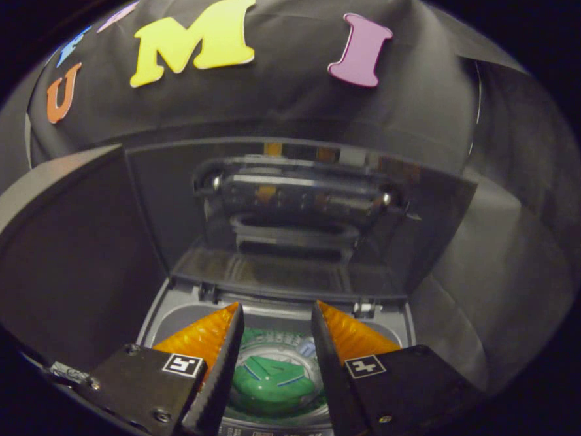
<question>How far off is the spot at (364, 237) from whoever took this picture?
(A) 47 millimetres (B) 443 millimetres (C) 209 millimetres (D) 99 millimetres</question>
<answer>(C) 209 millimetres</answer>
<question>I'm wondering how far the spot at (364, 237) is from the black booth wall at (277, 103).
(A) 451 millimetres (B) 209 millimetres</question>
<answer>(A) 451 millimetres</answer>
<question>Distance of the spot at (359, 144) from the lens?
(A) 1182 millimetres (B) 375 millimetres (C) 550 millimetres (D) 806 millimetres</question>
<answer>(C) 550 millimetres</answer>
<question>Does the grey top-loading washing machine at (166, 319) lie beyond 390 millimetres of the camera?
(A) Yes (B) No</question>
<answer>(B) No</answer>
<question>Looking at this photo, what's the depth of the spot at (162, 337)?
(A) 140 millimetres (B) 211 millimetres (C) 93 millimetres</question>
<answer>(B) 211 millimetres</answer>
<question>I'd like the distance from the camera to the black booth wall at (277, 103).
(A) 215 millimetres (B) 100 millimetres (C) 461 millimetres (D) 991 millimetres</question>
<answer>(C) 461 millimetres</answer>
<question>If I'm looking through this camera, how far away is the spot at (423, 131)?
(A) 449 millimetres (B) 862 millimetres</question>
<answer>(A) 449 millimetres</answer>
